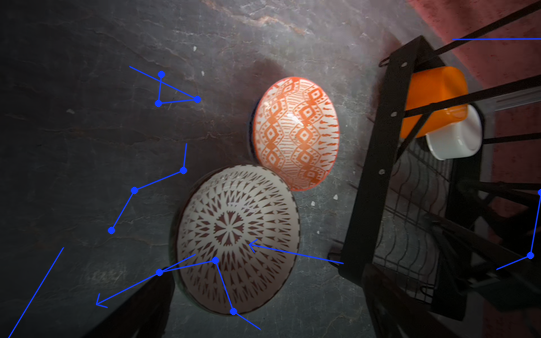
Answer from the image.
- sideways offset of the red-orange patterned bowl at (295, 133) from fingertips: right by 40 mm
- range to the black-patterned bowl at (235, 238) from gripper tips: 113 mm
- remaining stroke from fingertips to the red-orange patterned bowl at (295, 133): 192 mm
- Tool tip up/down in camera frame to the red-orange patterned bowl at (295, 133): up
